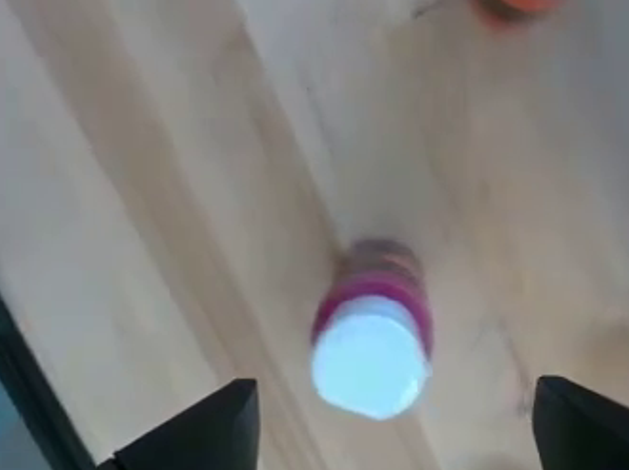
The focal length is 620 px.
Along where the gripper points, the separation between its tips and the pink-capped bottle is 4 cm.
